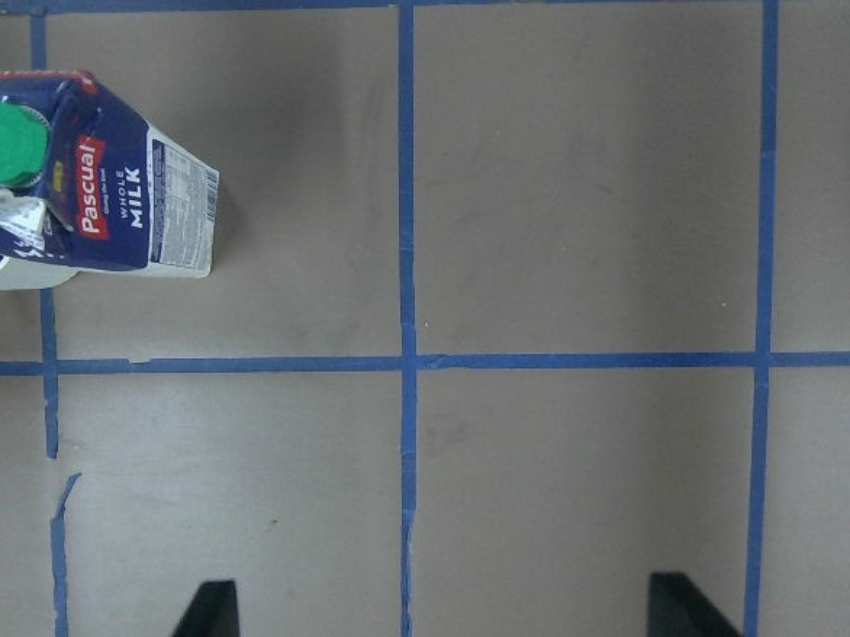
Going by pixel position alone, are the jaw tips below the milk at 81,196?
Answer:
Yes
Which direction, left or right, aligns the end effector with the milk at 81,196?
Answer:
Left
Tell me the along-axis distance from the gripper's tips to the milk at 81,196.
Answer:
13.3 centimetres
